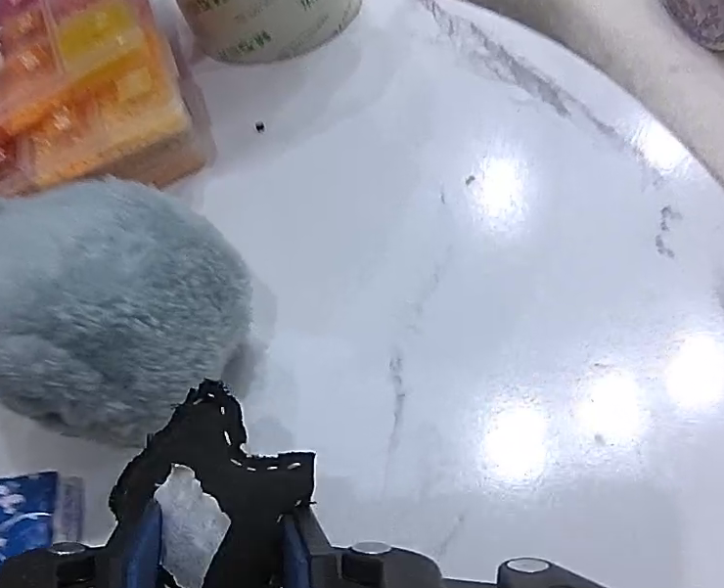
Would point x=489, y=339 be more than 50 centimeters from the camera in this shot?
no
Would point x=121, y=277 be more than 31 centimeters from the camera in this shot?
no
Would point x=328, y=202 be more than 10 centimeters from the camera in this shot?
yes
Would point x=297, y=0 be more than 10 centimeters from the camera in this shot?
yes
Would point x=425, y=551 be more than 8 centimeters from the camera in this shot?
yes
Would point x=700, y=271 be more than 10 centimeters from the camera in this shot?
yes
